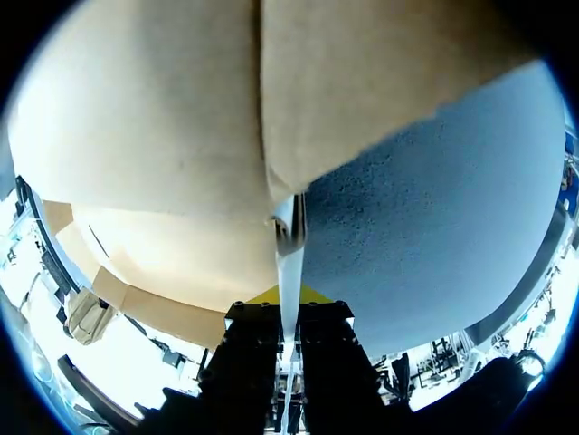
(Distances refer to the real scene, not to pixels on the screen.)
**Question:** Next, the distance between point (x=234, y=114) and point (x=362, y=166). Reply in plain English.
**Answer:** I'd say 2.3 in.

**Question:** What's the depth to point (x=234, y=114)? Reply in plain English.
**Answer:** Approximately 2.6 in.

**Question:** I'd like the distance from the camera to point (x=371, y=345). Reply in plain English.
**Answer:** Looks like 7.1 in.

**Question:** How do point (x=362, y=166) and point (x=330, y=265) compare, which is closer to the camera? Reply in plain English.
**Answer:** Point (x=362, y=166) is the nearer one.

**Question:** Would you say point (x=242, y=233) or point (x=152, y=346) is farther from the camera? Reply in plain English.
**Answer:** Looks like point (x=152, y=346).

